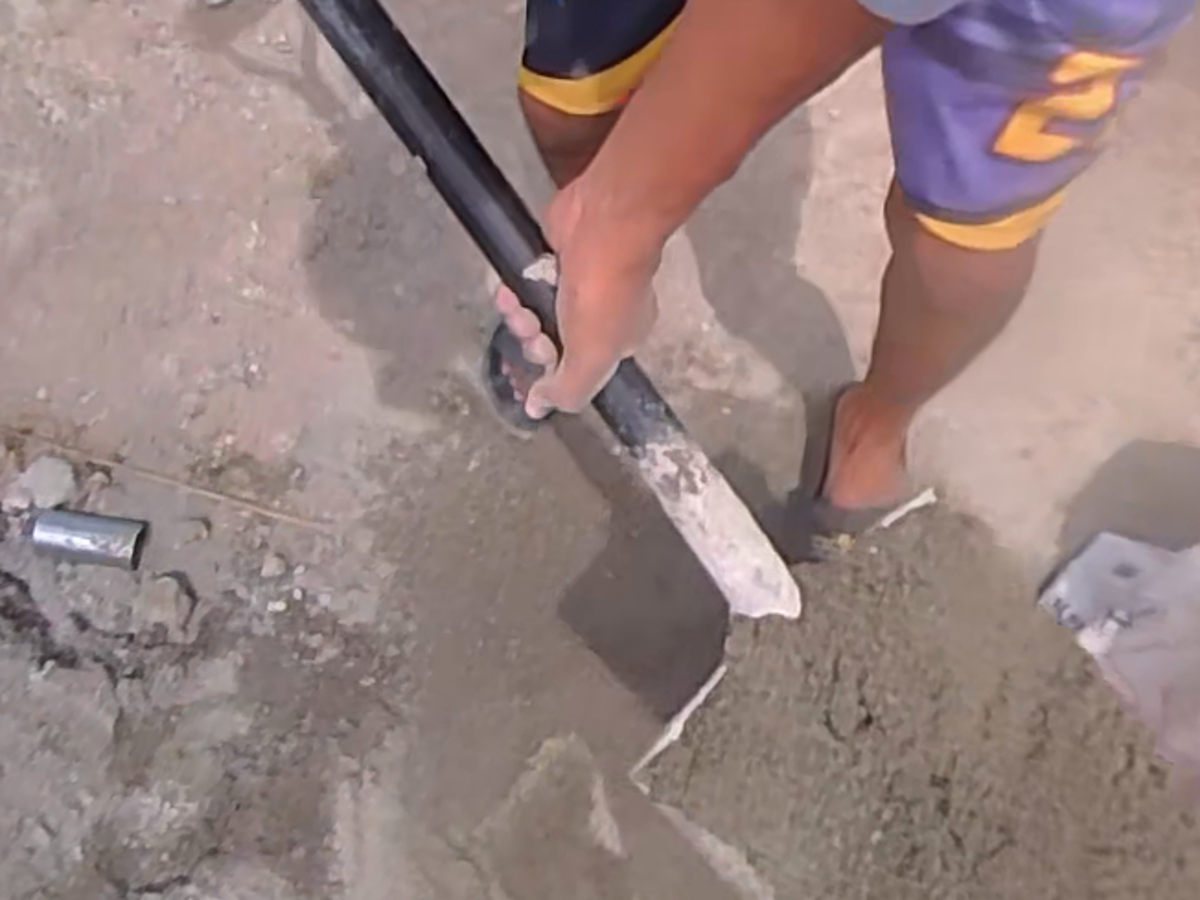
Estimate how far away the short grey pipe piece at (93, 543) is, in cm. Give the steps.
Endpoints: (25, 526), (143, 546)
True span ≈ 11.9 cm
Apparent span = √((143 - 25)² + (546 - 526)²) = 120 px
Focal length ≈ 1090 px
Depth = focal length × true span / apparent span = 1090 × 11.9 / 120 = 108.1 cm
